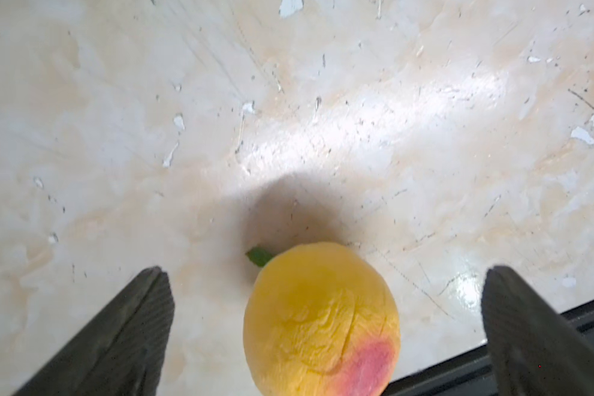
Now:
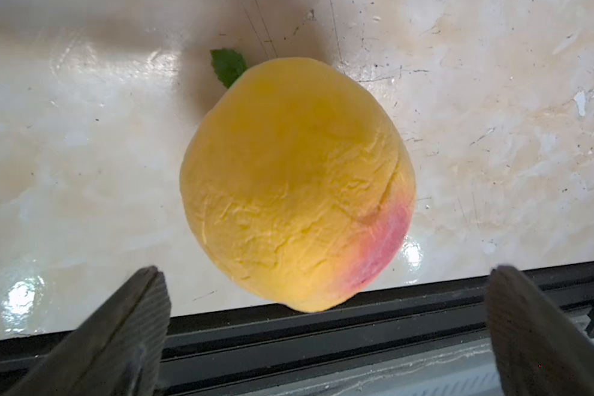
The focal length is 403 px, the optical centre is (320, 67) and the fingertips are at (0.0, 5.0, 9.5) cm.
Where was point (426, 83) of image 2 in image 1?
[411, 197]
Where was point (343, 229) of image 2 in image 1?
[318, 382]
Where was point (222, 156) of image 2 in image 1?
[250, 347]
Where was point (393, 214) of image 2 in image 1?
[360, 353]
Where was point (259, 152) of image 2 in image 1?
[263, 343]
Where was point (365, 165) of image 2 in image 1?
[323, 334]
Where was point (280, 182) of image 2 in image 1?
[276, 362]
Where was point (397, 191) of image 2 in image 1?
[358, 337]
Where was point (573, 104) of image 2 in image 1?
[575, 140]
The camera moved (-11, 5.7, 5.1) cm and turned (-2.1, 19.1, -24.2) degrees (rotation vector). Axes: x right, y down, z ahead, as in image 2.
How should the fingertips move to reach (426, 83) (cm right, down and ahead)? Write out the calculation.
Match in image 1: (411, 197)
Lens distortion: small
With the camera's turn undone = (411, 197) rotated by (2.1, -19.1, 24.2) degrees = (221, 179)
Disparity in x = 221 − 426 = -205 px
Pixels from centre = 221 − 320 = -99 px
Depth = (focal length × move right − pixels from centre × move ahead) ÷ disparity = (403 × (-11) − (-99) × 5.1) ÷ (-205) = (-4433 − (-504.9)) ÷ (-205) = -3928.1 ÷ (-205) = 19.2 cm
Right of the camera = (x − centre x) × depth ÷ focal length = (426 − 320) × 19.2 ÷ 403 = 5.1 cm
Down from the camera = (y − centre y) × depth ÷ focal length = (83 − 67) × 19.2 ÷ 403 = 0.8 cm
Offset = (right, down, depth) − fingertips = (5.1, 0.8, 19.2) − (0.0, 5.0, 9.5) = (5.1, -4.2, 9.7) cm
Is that point where the fingertips would close? no
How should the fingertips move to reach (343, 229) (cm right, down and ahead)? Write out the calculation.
Match in image 1: (318, 382)
Lens distortion: small
With the camera's turn undone = (318, 382) rotated by (2.1, -19.1, 24.2) degrees = (42, 334)
Disparity in x = 42 − 343 = -301 px
Pixels from centre = 42 − 320 = -278 px
Depth = (focal length × move right − pixels from centre × move ahead) ÷ disparity = (403 × (-11) − (-278) × 5.1) ÷ (-301) = (-4433 − (-1417.8)) ÷ (-301) = -3015.2 ÷ (-301) = 10.0 cm
Right of the camera ≈ 0.6 cm
Down from the camera ≈ 3.8 cm
Offset = (right, down, depth) − fingertips = (0.6, 3.8, 10.0) − (0.0, 5.0, 9.5) = (0.6, -1.2, 0.5) cm
Is that point where the fingertips would close? maybe
